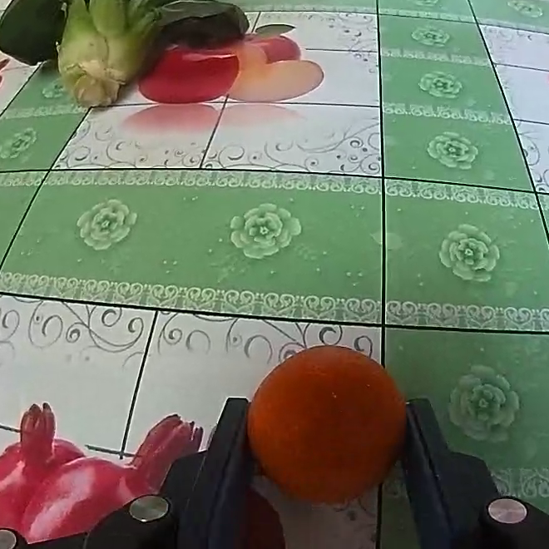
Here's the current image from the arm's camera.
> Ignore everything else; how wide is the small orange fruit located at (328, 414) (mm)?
About 34 mm.
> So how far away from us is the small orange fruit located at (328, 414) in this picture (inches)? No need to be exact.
It's 4 in away.
